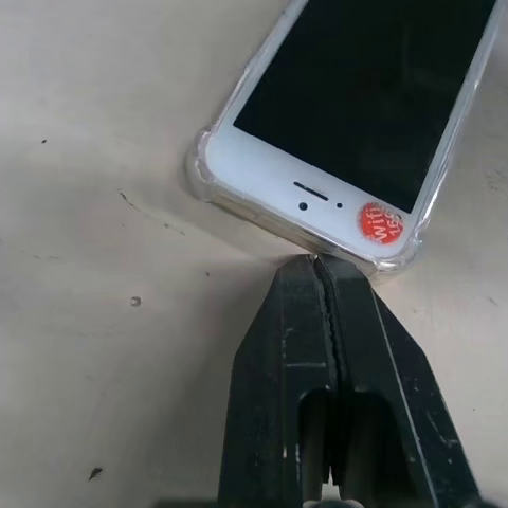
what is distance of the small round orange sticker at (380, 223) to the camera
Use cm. 10.2
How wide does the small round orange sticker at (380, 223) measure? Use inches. 0.4
